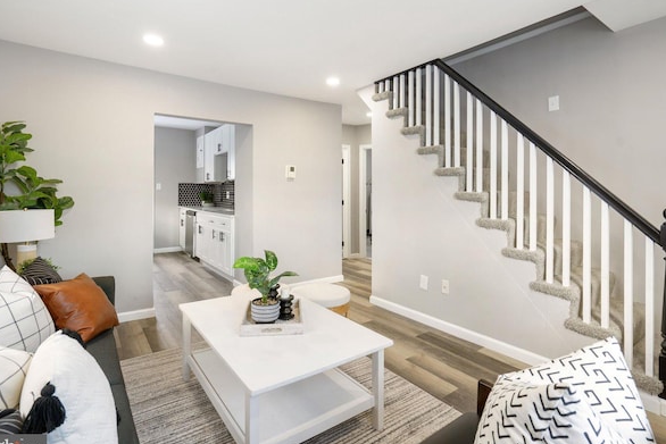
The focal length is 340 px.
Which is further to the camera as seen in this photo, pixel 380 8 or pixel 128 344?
pixel 128 344

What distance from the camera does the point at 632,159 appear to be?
2.53m

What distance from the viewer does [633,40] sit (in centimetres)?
249

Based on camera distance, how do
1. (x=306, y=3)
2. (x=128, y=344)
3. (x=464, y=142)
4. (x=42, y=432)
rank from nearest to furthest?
(x=42, y=432), (x=306, y=3), (x=128, y=344), (x=464, y=142)

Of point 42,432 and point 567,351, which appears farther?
point 567,351

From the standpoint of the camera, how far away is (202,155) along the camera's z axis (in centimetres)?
643

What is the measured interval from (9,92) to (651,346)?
15.4ft

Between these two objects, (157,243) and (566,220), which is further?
(157,243)

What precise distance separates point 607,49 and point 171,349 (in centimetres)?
410

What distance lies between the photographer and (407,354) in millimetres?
2557

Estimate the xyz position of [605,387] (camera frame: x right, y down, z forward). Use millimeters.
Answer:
(621, 378, 783)

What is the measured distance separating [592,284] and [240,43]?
313 centimetres

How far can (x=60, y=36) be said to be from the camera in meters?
2.55

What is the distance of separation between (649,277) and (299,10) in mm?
2613

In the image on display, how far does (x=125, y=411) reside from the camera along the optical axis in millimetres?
1243

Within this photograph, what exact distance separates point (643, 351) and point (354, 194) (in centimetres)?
440

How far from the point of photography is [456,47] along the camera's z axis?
9.12ft

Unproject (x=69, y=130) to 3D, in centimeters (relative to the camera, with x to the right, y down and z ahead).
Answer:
(-224, -78, 288)

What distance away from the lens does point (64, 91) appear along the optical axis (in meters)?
2.84

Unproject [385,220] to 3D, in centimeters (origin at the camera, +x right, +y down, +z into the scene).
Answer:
(56, -1, 360)

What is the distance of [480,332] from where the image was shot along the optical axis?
8.99ft

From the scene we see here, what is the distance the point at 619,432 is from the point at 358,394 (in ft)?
3.96

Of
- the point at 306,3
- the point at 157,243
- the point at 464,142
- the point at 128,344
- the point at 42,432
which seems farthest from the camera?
the point at 157,243
